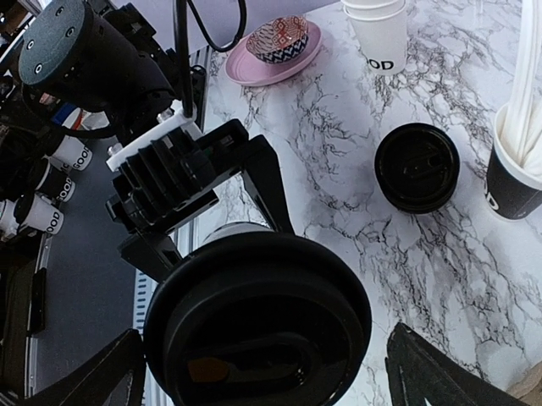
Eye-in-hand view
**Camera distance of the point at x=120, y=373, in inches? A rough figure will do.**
3 inches

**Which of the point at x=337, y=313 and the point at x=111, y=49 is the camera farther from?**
The point at x=111, y=49

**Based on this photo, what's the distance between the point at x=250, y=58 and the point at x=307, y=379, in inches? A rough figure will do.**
23 inches

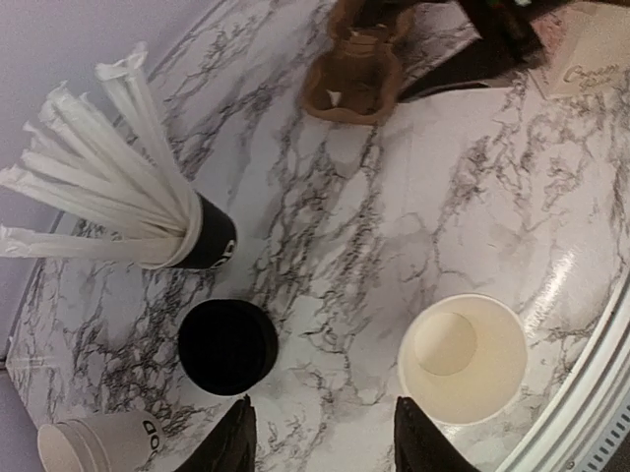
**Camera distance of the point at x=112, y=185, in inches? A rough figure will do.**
9 inches

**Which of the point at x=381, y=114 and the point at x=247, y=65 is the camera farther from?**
The point at x=247, y=65

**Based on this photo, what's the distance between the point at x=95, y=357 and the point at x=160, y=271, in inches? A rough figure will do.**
7 inches

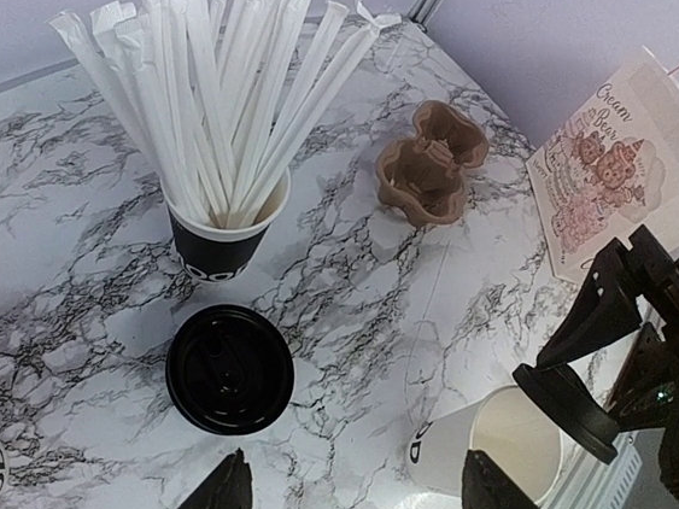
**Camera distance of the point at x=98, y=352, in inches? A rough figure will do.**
11 inches

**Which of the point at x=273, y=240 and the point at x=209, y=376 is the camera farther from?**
The point at x=273, y=240

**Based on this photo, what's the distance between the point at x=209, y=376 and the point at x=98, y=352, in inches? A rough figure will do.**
4 inches

